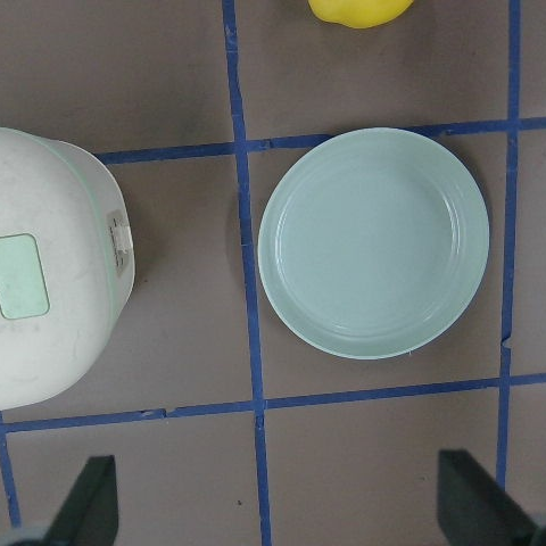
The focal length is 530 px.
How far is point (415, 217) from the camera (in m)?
0.461
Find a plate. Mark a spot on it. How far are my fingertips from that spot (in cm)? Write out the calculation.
Where the fingertips would meet: at (274, 467), depth ≈ 16.0 cm
Plate: at (374, 241), depth ≈ 46.5 cm
Ahead = object depth − fingertip depth = 46.5 − 16.0 = 30.5 cm
Right of the fingertips ≈ 10.9 cm
Down from the fingertips ≈ -8.5 cm
Distance = √(ahead² + right² + down²) = √(30.5² + 10.9² + (-8.5)²) = 33.5 cm
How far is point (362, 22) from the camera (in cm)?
40.6
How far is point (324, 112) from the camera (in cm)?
44.8
